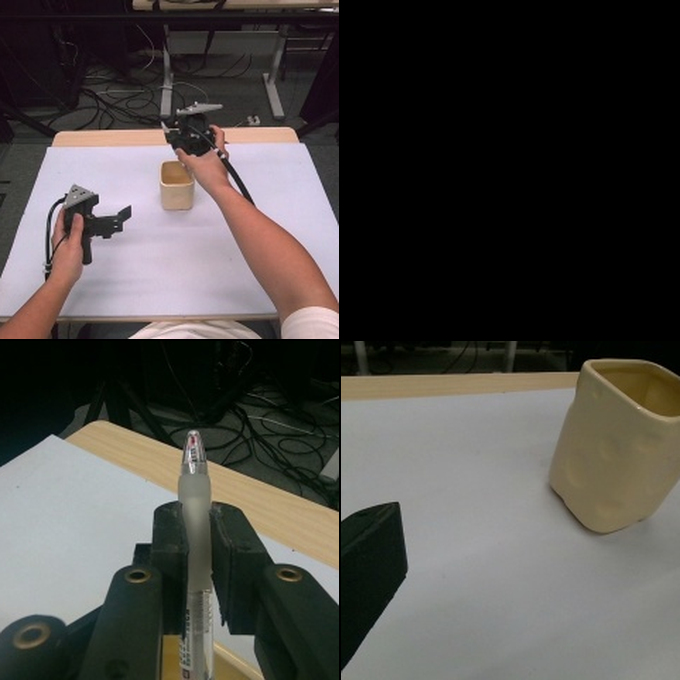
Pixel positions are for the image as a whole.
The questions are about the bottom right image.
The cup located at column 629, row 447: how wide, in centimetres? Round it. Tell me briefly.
The cup located at column 629, row 447 measures 10 cm across.
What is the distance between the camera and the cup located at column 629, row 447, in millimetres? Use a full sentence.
Relative to the camera, the cup located at column 629, row 447 sits at a depth of 193 mm.
